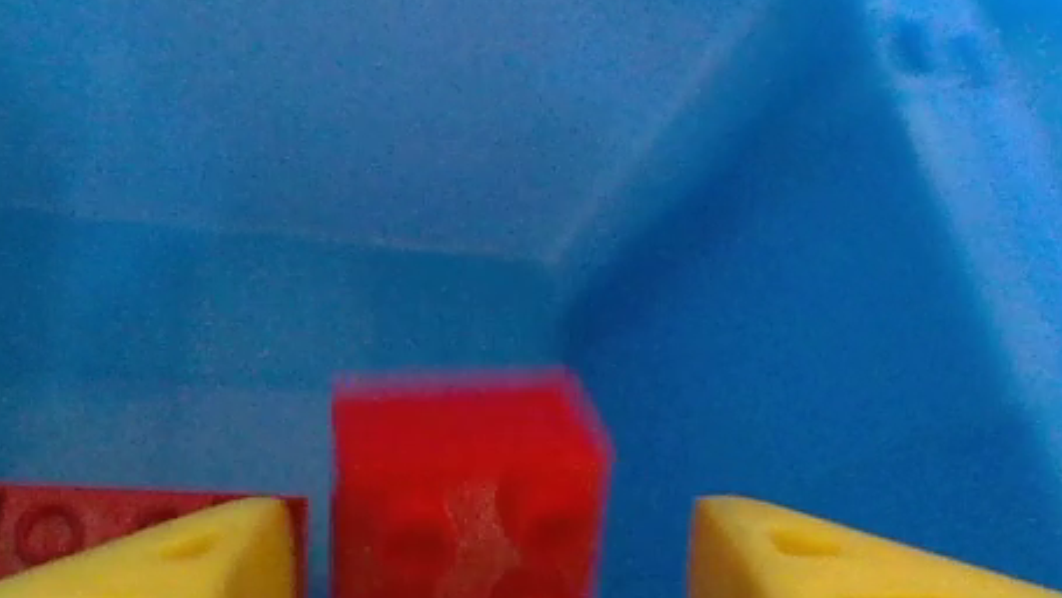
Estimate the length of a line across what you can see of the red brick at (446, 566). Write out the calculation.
True size ≈ 2.5 cm
Edges: (332, 566), (596, 566)
Apparent size = 596 − 332 = 264 px
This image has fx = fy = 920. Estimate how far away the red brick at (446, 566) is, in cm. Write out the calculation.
Distance = focal length × true size / apparent size = 920 × 2.5 / 264 = 8.7 cm
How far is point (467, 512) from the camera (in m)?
0.083
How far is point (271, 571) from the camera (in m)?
0.087
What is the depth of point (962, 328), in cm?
10.8
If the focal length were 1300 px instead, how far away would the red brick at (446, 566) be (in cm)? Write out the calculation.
Distance = focal length × true size / apparent size = 1300 × 2.5 / 264 = 12.3 cm
